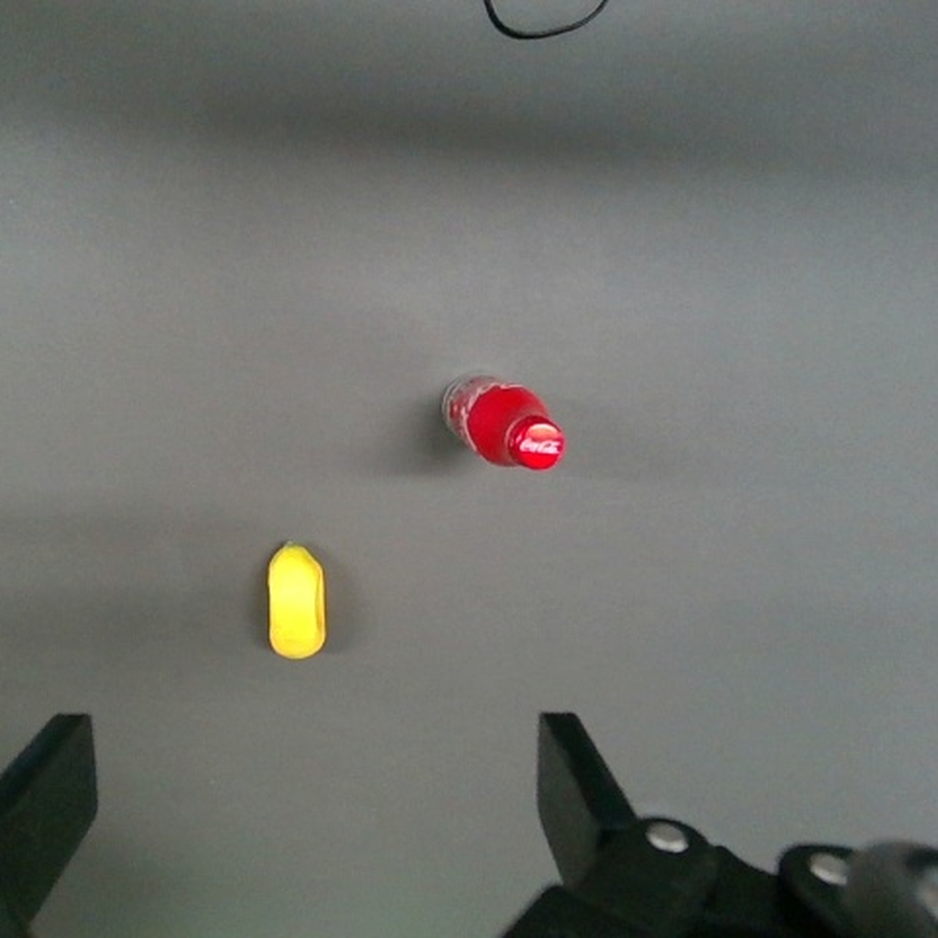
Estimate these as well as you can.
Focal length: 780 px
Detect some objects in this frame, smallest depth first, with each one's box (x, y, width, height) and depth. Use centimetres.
red coca-cola bottle: [444, 375, 121, 96]; 47.8 cm
yellow block: [268, 543, 58, 116]; 58.0 cm

